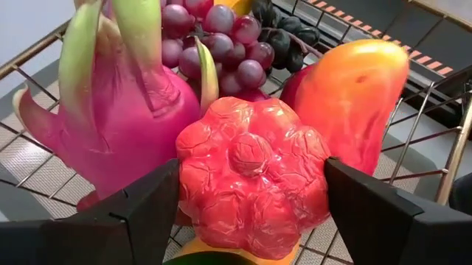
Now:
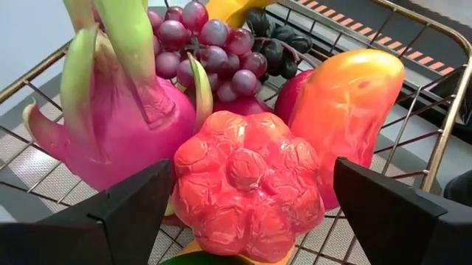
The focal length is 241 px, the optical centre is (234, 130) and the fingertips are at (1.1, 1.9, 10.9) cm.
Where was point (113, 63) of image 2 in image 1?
[117, 44]
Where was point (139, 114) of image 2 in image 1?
[143, 101]
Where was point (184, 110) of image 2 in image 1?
[189, 99]
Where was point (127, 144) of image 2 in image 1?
[130, 133]
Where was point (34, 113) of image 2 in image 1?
[25, 100]
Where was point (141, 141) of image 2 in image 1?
[144, 130]
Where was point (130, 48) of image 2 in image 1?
[137, 27]
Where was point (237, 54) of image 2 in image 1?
[242, 43]
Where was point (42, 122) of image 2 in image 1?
[34, 110]
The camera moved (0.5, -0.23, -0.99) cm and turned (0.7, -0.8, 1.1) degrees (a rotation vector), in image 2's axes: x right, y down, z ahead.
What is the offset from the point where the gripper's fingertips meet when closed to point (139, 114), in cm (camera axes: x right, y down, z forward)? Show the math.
Match in image 1: (143, 101)
Lens distortion: small
With the camera's turn undone = (143, 101) rotated by (-0.7, 0.8, -1.1) degrees = (146, 106)
Parallax in y = 106 − 114 = -8 px, too small to triangulate
Depth by eye ≈ 12.5 cm
Right of the camera = (x − centre x) × depth / focal length = (139 − 234) × 12.5 / 241 = -4.9 cm
Down from the camera = (y − centre y) × depth / focal length = (114 − 130) × 12.5 / 241 = -0.8 cm
Offset = (right, down, depth) − fingertips = (-4.9, -0.8, 12.5) − (1.1, 1.9, 10.9) = (-6.0, -2.7, 1.6) cm
Between the fingers? no
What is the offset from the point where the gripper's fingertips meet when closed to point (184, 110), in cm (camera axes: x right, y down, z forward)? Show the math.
Match in image 1: (189, 99)
Lens distortion: small
With the camera's turn undone = (189, 99) rotated by (-0.7, 0.8, -1.1) degrees = (192, 103)
Parallax in x = 192 − 184 = 8 px, too small to triangulate
Depth by eye ≈ 14.5 cm
Right of the camera = (x − centre x) × depth / focal length = (184 − 234) × 14.5 / 241 = -3.0 cm
Down from the camera = (y − centre y) × depth / focal length = (110 − 130) × 14.5 / 241 = -1.2 cm
Offset = (right, down, depth) − fingertips = (-3.0, -1.2, 14.5) − (1.1, 1.9, 10.9) = (-4.1, -3.1, 3.6) cm
Between the fingers? no
